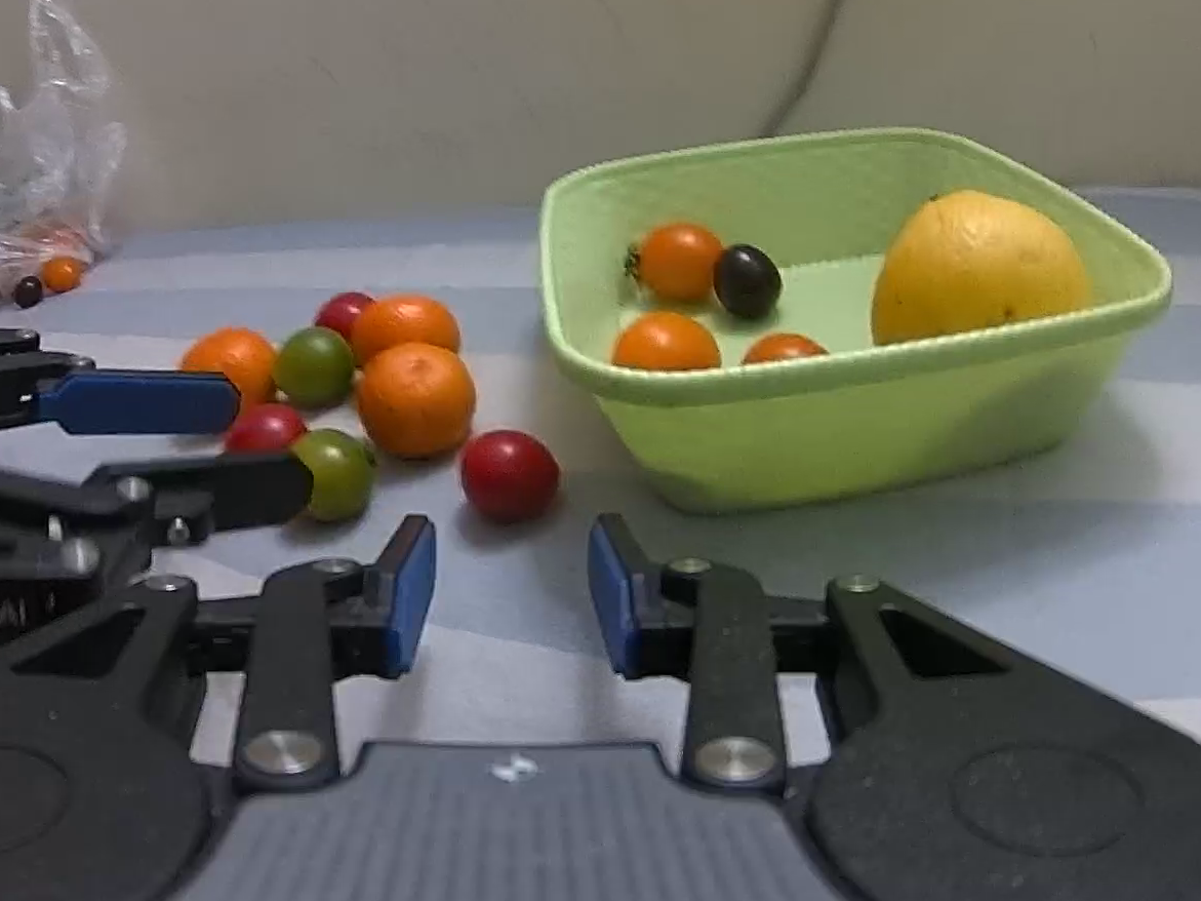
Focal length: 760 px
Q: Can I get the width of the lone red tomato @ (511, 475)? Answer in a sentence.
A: The breadth of the lone red tomato @ (511, 475) is about 27 millimetres.
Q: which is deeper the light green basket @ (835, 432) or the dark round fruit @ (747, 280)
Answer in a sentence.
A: Of the light green basket @ (835, 432) and the dark round fruit @ (747, 280), the more distant from the viewpoint is the dark round fruit.
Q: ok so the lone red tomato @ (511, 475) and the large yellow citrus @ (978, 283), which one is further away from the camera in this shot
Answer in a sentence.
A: Given the lone red tomato @ (511, 475) and the large yellow citrus @ (978, 283), the farther one from the lens is the lone red tomato.
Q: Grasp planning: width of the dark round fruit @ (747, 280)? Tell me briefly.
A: Width-wise, the dark round fruit @ (747, 280) comes in at 25 millimetres.
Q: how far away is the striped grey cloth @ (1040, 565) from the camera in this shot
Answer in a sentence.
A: The distance between the lens and the striped grey cloth @ (1040, 565) is 142 millimetres.
